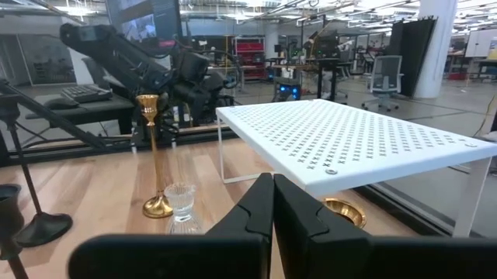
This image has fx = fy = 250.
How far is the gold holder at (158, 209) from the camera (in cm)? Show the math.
Actual size ≈ 19.5 cm
Edges: (150, 95), (158, 218)
Apparent size = √((158 − 150)² + (218 − 95)²) = 123 px
Depth = focal length × actual size / apparent size = 250 × 19.5 / 123 = 39.6 cm
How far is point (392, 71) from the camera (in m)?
4.486
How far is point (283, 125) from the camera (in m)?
0.345
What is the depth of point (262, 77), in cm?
454.2
